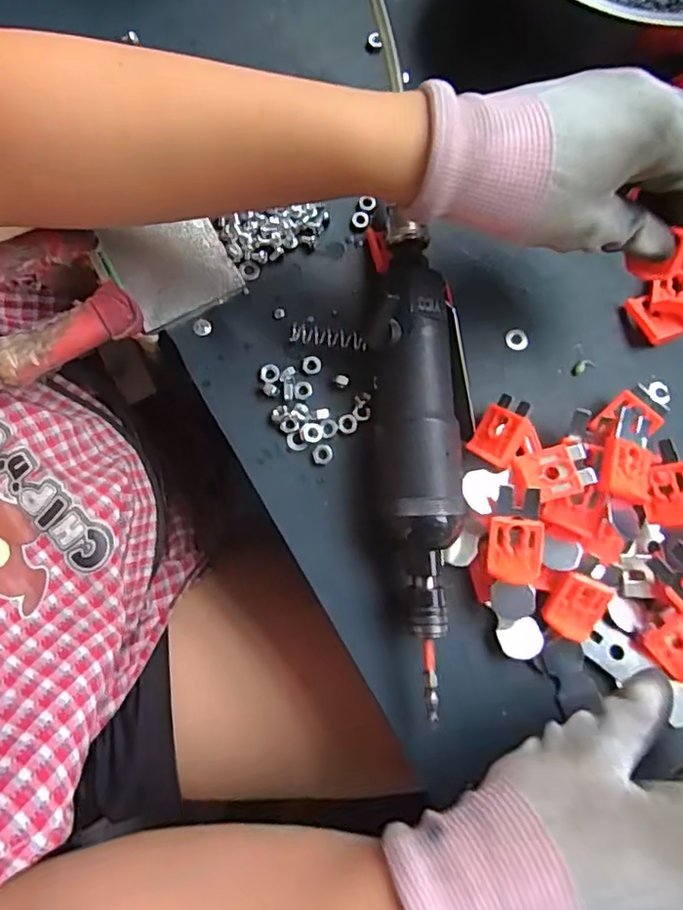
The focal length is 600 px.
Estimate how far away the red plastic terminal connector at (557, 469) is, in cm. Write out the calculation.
Opposite edges: (511, 481), (585, 461)
Physical span ≈ 3.8 cm
Apparent span = √((585 - 511)² + (481 - 461)²) = 77 px
Distance = focal length · physical span / apparent span = 600 · 3.8 / 77 = 29.6 cm
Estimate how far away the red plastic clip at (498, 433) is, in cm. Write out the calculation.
Opposite edges: (525, 402), (486, 465)
Physical span ≈ 3.8 cm
Apparent span = √((525 - 486)² + (465 - 402)²) = 74 px
Distance = focal length · physical span / apparent span = 600 · 3.8 / 74 = 30.8 cm
